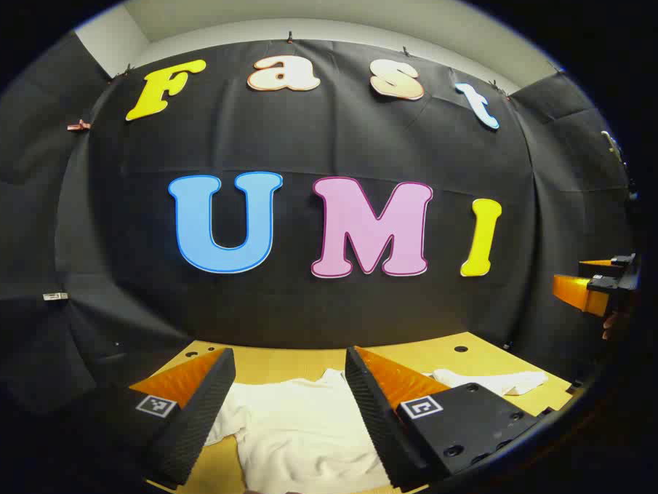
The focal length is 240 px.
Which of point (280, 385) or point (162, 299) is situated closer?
point (280, 385)

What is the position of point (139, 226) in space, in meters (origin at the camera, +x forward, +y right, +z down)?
(0.542, -0.578, -0.075)

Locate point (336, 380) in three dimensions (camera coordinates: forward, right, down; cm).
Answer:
(52.3, 3.4, 39.6)

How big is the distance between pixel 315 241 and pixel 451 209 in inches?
18.40

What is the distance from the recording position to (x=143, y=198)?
53.1 cm

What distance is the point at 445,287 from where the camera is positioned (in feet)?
2.355

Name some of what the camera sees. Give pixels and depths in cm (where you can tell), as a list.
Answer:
- wooden table (278, 362): 62.1 cm
- white garment (299, 431)

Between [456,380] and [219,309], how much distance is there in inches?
29.20

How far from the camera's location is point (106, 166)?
0.478 m

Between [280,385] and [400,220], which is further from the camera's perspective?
[400,220]

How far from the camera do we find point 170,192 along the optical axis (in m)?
0.546

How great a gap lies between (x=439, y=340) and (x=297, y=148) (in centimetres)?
89.7

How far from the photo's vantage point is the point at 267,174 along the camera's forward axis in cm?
59.1

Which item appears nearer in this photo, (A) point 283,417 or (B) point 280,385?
(A) point 283,417

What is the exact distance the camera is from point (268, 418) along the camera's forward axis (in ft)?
1.142

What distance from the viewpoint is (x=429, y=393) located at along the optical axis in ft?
0.248

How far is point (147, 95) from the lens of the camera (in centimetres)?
47.7

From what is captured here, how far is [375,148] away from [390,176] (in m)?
0.105
